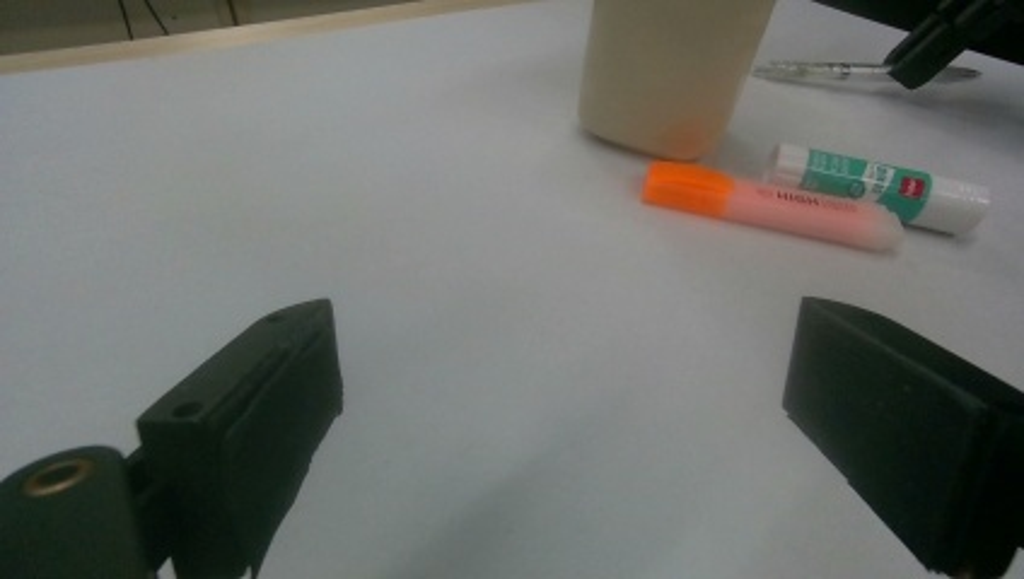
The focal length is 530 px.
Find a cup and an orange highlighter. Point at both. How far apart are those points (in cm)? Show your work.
Cup: at (670, 47), depth: about 24.5 cm
Orange highlighter: at (687, 186), depth: about 25.3 cm
Offset across the image: about 6.5 cm
Depth offset = 25.3 - 24.5 = 0.8 cm
Distance = sqrt(offset across the image^2 + depth offset^2) = sqrt(6.5^2 + 0.8^2) = 6.5 cm
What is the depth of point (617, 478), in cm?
15.8
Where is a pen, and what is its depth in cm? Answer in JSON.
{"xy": [798, 71], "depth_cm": 38.4}
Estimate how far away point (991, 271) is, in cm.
24.4
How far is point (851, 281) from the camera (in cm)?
23.1
